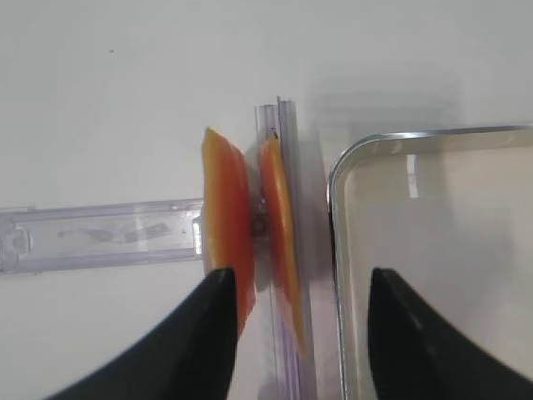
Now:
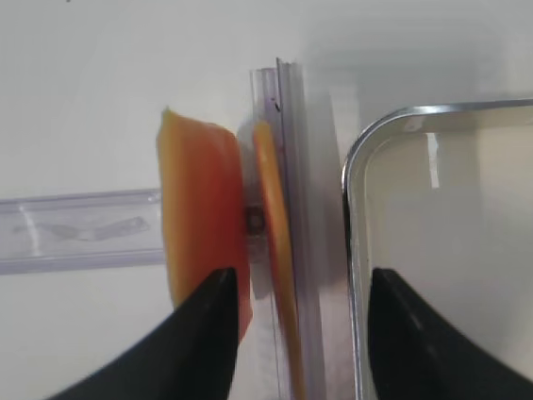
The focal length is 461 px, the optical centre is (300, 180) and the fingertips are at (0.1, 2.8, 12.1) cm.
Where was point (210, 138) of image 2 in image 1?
[232, 154]
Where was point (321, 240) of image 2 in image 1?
[310, 241]
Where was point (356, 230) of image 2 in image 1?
[338, 233]
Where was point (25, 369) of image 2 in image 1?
[61, 355]
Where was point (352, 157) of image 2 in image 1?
[335, 174]
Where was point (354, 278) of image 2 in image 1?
[337, 273]
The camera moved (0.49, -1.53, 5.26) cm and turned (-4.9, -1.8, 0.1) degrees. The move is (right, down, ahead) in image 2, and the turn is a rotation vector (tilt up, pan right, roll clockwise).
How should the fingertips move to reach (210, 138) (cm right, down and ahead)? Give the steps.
Match in image 1: (232, 154)
Lens distortion: small
Without the rotation = (232, 154) rotated by (4.9, 1.8, -0.1) degrees = (246, 114)
Parallax in x = 246 - 210 = 36 px
Pixels from centre = 246 - 300 = -54 px
Depth = (focal length * move right - pixels from centre * move ahead) / parallax = (461 * 0.49 - (-54) * 5.26) / 36 = (225.89 - (-284.04)) / 36 = 509.93 / 36 = 14.2 cm
Right of the camera = (x - centre x) * depth / focal length = (210 - 300) * 14.2 / 461 = -2.8 cm
Down from the camera = (y - centre y) * depth / focal length = (138 - 180) * 14.2 / 461 = -1.3 cm
Offset = (right, down, depth) - fingertips = (-2.8, -1.3, 14.2) - (0.1, 2.8, 12.1) = (-2.9, -4.1, 2.1) cm
Would closing now pinch that exact spot? no
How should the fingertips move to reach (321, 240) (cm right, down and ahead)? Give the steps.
Match in image 1: (310, 241)
Lens distortion: small
Without the rotation = (310, 241) rotated by (4.9, 1.8, -0.1) degrees = (324, 201)
Parallax in y = 201 - 240 = -39 px
Pixels from centre = 201 - 180 = 21 px
Depth = (focal length * move down - pixels from centre * move ahead) / parallax = (461 * (-1.53) - 21 * 5.26) / (-39) = (-705.33 - 110.46) / (-39) = -815.79 / (-39) = 20.9 cm
Right of the camera = (x - centre x) * depth / focal length = (321 - 300) * 20.9 / 461 = 1.0 cm
Down from the camera = (y - centre y) * depth / focal length = (240 - 180) * 20.9 / 461 = 2.7 cm
Offset = (right, down, depth) - fingertips = (1.0, 2.7, 20.9) - (0.1, 2.8, 12.1) = (0.9, -0.1, 8.8) cm
Would closing now pinch that exact spot? no
